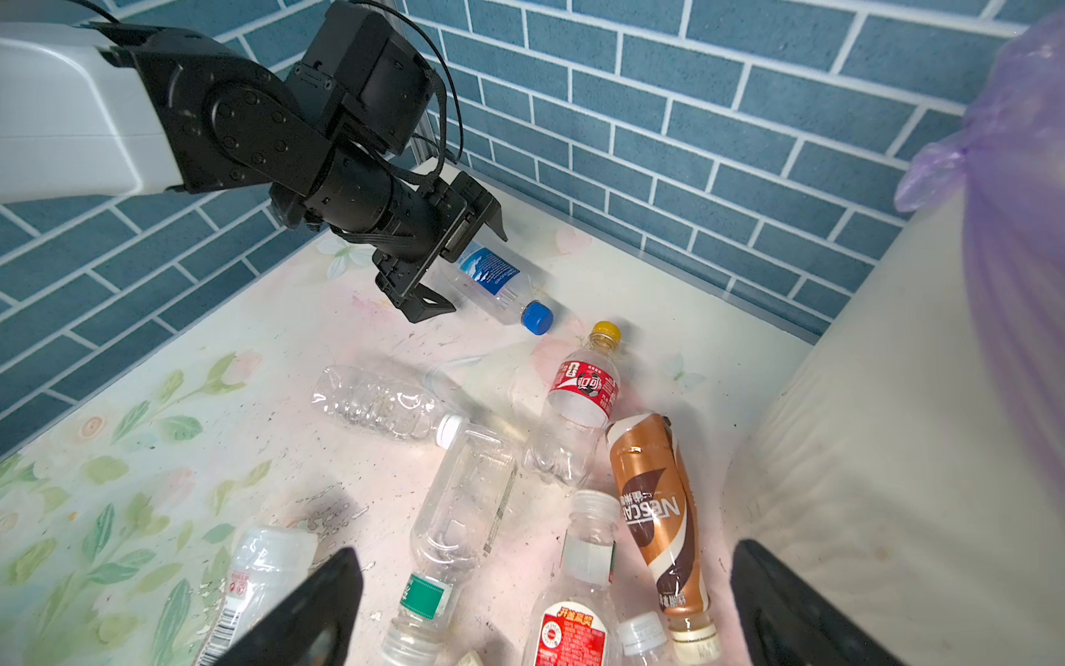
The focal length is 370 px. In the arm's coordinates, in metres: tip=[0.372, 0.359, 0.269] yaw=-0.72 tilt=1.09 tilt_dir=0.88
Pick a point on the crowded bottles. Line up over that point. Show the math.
Crowded bottles: pixel (466, 501)
Where the gripper would land: (557, 609)
Offset right in the picture ~ -0.070 m
Offset up in the picture ~ 0.069 m
Picture right, in the arm's axes = (cos(yaw), sin(yaw)) = (cos(-0.72), sin(-0.72)) = (0.752, -0.659)
Picture up, in the arm's axes = (-sin(yaw), cos(yaw)) = (0.659, 0.752)
Move = offset right * picture right + offset up * picture up = -0.070 * (0.752, -0.659) + 0.069 * (0.659, 0.752) = (-0.007, 0.098) m
New position = tip + move = (0.372, 0.359) + (-0.007, 0.098) = (0.365, 0.457) m
Length of the move = sqrt((-0.007)**2 + 0.098**2) = 0.098 m
Lined up before moving (within 0.02 m)? 0.098 >= 0.02, so no
